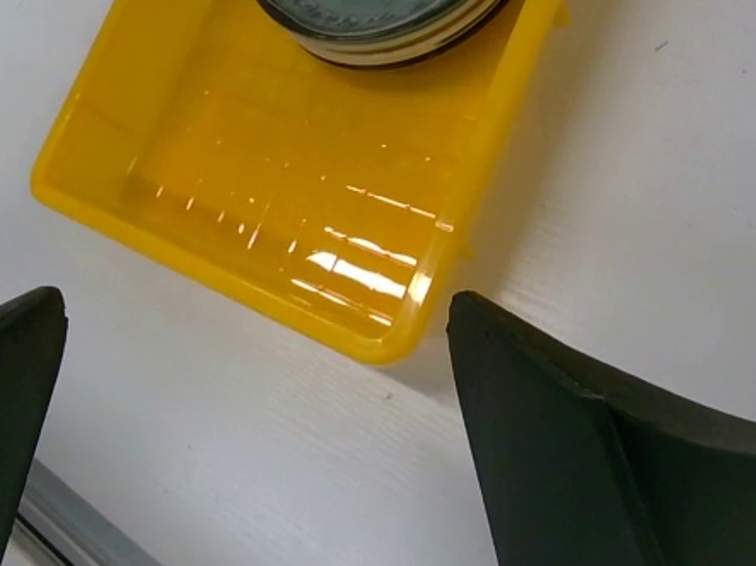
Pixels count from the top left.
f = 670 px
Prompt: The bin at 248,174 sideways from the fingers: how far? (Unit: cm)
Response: left: 1.4

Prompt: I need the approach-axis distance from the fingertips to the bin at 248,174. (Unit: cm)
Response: 19.2

